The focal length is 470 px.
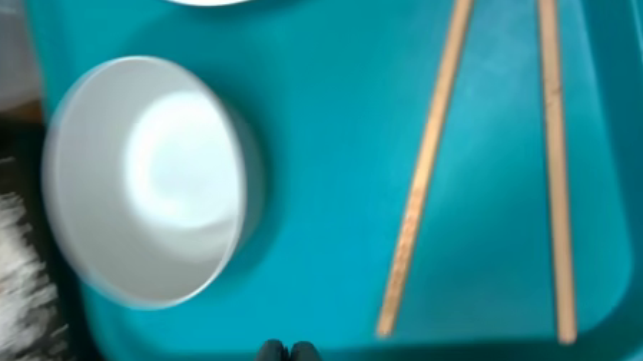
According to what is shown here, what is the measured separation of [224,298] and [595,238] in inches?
7.27

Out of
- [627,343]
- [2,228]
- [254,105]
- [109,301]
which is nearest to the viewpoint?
[627,343]

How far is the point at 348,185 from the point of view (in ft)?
0.76

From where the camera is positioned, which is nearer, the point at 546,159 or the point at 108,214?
the point at 546,159

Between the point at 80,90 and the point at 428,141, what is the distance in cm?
16.9

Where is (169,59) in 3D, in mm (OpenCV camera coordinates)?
(-87, -69, 261)

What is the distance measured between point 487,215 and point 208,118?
148 millimetres

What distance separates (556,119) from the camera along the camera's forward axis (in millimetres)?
196

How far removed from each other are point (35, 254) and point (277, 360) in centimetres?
30.6

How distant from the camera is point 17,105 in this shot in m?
0.28

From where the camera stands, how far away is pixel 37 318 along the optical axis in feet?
1.04

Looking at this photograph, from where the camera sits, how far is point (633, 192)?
187mm

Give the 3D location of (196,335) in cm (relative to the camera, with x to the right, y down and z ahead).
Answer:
(-7.5, 9.3, 27.0)

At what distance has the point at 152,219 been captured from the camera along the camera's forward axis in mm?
265

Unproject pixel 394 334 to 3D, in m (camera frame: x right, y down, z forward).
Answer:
(0.035, 0.075, 0.228)

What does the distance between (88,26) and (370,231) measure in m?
0.21

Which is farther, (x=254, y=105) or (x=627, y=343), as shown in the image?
(x=254, y=105)

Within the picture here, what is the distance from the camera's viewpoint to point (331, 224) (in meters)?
0.23

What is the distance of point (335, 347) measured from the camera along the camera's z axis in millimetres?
238

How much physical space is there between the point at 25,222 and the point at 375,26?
0.27 m

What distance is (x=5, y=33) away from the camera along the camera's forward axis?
26.7cm

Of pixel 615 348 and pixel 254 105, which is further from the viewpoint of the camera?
pixel 254 105

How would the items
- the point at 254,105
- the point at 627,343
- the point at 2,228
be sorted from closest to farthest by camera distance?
the point at 627,343
the point at 254,105
the point at 2,228
